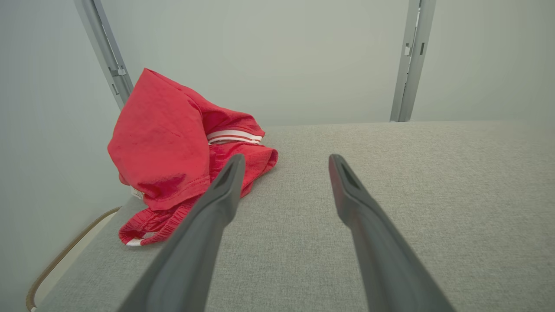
Question: Distance of the point at (x=386, y=127) from the lens? Report lengths in centimeters.
Answer: 45.7

Question: Checking: how far is the point at (x=332, y=115) from my camera right now? Report lengths in centimeters.
Answer: 78.1

Question: What's the camera depth reading for the point at (x=112, y=40)? Report lengths in centimeters.
Answer: 69.1

